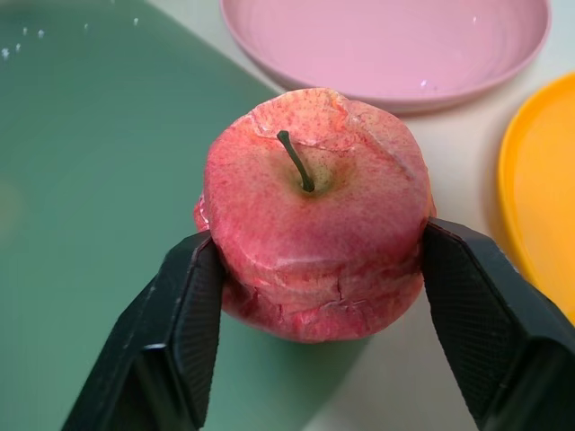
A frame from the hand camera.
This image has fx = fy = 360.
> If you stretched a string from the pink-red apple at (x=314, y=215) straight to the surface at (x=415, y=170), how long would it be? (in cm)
3.1 centimeters
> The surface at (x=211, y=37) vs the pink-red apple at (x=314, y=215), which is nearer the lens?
the pink-red apple at (x=314, y=215)
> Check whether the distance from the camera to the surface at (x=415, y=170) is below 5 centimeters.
nope
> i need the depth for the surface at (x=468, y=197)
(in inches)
6.8 inches
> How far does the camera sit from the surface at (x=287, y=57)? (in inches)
8.8 inches
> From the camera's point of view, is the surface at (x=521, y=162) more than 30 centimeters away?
nope
